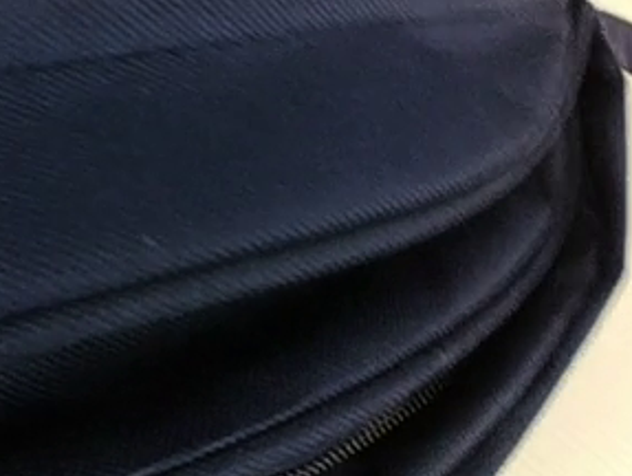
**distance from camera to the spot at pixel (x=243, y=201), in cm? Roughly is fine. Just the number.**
8

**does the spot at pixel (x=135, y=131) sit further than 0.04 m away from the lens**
Yep.

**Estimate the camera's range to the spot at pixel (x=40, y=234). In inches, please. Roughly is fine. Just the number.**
3

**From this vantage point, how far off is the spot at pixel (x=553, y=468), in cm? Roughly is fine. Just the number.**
26

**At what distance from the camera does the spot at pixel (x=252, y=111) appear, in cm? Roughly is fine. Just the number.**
8

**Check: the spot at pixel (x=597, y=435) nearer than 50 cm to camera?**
Yep.

